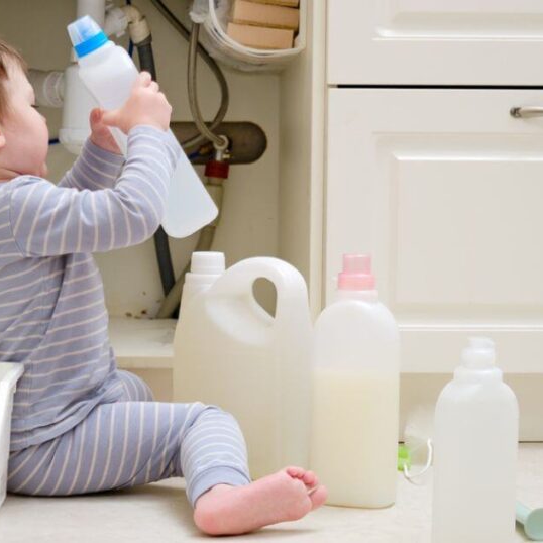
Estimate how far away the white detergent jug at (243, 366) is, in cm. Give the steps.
Edge pixels: (260, 256), (257, 478)
True size ≈ 25.7 cm
Size in pixels = √((260 − 257)² + (478 − 256)²) = 222 px
Focal length ≈ 1110 px
Depth = focal length × true size / size in pixels = 1110 × 25.7 / 222 = 128.5 cm
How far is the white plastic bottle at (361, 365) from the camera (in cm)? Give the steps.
Edge pixels: (357, 254), (354, 507)
True size ≈ 26.9 cm
Size in pixels = √((357 − 354)² + (507 − 254)²) = 253 px
Depth = focal length × true size / size in pixels = 1110 × 26.9 / 253 = 118.0 cm
